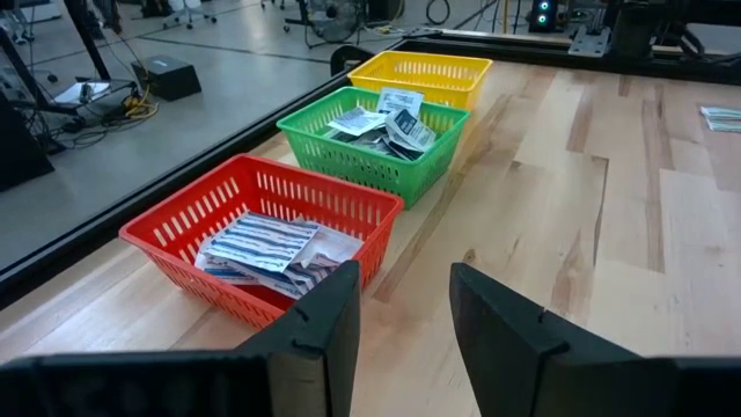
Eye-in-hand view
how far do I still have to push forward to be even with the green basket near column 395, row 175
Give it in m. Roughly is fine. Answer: 0.21 m more.
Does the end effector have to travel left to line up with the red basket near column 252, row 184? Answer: Yes.
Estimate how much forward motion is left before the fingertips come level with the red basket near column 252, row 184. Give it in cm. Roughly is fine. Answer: Close to 20 cm.
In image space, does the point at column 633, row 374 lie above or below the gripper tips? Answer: The point at column 633, row 374 appears below the gripper tips in the camera image.
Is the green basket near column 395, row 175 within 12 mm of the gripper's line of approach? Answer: No.
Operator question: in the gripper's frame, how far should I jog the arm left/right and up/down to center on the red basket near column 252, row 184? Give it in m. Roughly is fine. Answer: Move 0.11 m to the left and 0.03 m down.
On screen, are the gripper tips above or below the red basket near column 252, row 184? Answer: The gripper tips appear below the red basket near column 252, row 184 in the picture.
